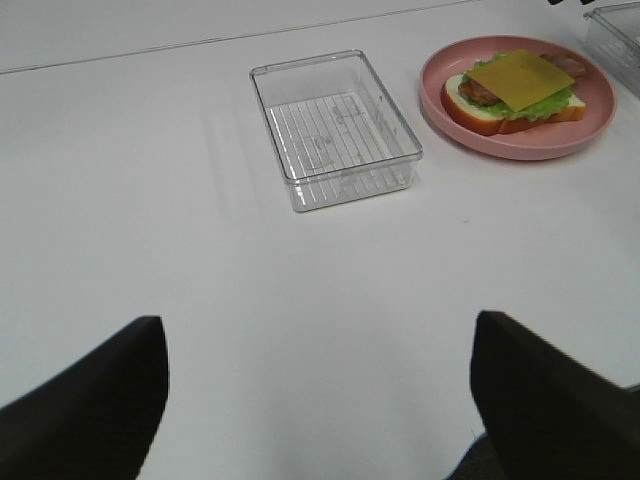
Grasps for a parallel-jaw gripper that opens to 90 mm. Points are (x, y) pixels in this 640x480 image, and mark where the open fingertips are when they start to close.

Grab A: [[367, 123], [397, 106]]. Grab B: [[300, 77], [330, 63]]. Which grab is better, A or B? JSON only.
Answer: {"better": "A", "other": "finger_hits_object"}

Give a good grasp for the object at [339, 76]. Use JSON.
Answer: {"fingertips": [[360, 122], [409, 115]]}

